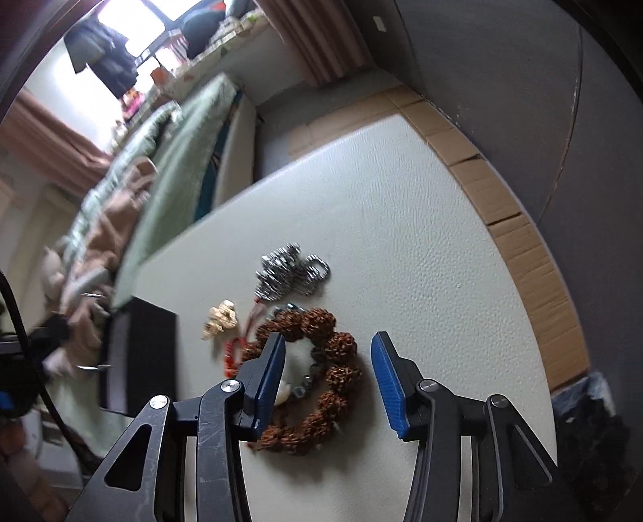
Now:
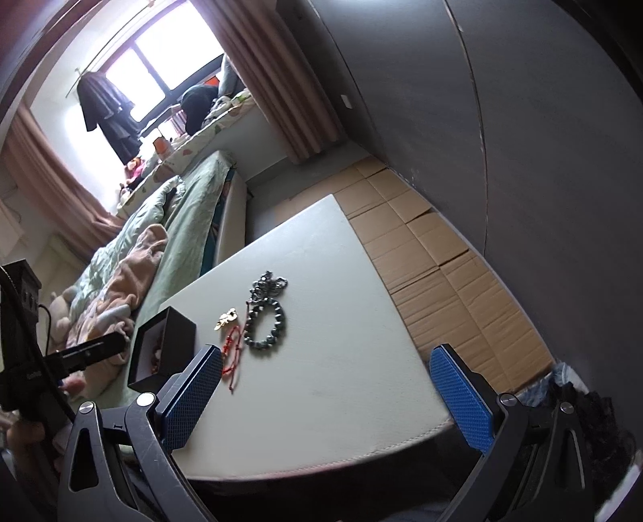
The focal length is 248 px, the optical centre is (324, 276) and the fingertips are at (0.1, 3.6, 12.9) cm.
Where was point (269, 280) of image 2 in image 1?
[295, 263]
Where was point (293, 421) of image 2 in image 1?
out of view
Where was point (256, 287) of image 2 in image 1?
[270, 273]
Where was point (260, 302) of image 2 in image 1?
[279, 302]
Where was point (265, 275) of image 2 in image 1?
[287, 253]
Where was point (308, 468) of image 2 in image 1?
out of view
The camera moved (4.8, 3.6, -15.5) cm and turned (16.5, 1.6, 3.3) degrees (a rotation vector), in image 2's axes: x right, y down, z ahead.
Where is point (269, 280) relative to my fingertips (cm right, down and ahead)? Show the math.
Match in image 1: (295, 263)
Lens distortion: small
Corrected for the turn = (295, 263) rotated by (-16.5, -1.6, -3.3) degrees = (288, 338)
Disparity in y = 338 - 280 = 58 px
Pixels from centre = 338 - 276 = 62 px
Depth = (focal length · move down - pixels from centre · move ahead) / disparity = (248 · 3.6 - 62 · (-15.5)) / 58 = (892.8 - (-961)) / 58 = 1853.8 / 58 = 32.0 cm
Right of the camera = (x - centre x) · depth / focal length = (269 - 324) · 32.0 / 248 = -7.1 cm
Down from the camera = (y - centre y) · depth / focal length = (280 - 276) · 32.0 / 248 = 0.5 cm
Offset = (right, down, depth) - fingertips = (-7.1, 0.5, 32.0) - (0.1, 3.6, 12.9) = (-7.2, -3.1, 19.1) cm
Between the fingers? no
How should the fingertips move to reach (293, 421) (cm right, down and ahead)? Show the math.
Match in image 1: out of view, so can't triangulate
Depth by eye ≈ 20.1 cm
Right of the camera ≈ -2.9 cm
Down from the camera ≈ 13.5 cm
Offset = (right, down, depth) - fingertips = (-2.9, 13.5, 20.1) - (0.1, 3.6, 12.9) = (-3.0, 9.9, 7.2) cm
Between the fingers? no
